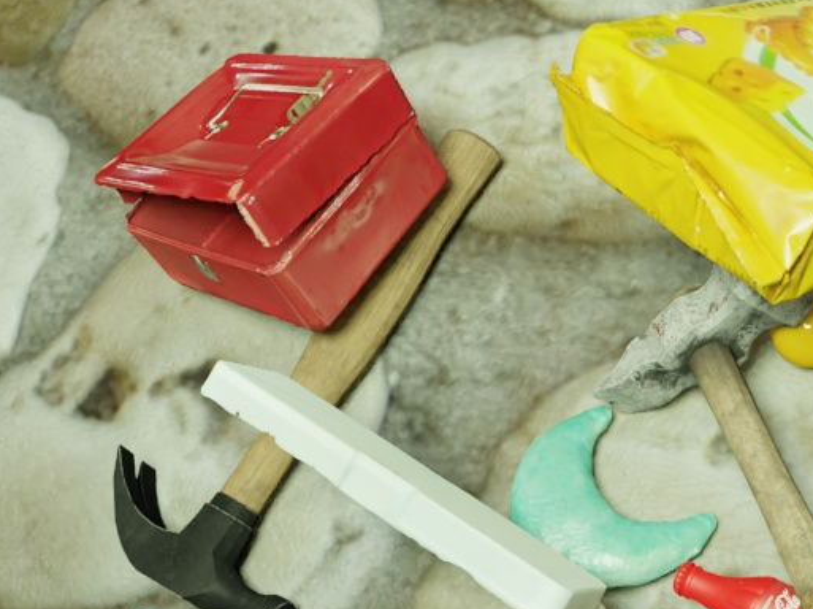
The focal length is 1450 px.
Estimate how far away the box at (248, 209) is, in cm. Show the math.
Edge pixels: (164, 272), (393, 72)
Physical size ≈ 16.7 cm
Size in pixels = √((393 - 164)² + (272 - 72)²) = 304 px
Depth = focal length × physical size / size in pixels = 1450 × 16.7 / 304 = 79.7 cm
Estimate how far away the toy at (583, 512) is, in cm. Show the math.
Edge pixels: (537, 436), (670, 574)
Physical size ≈ 9.6 cm
Size in pixels = √((670 - 537)² + (574 - 436)²) = 192 px
Depth = focal length × physical size / size in pixels = 1450 × 9.6 / 192 = 72.5 cm
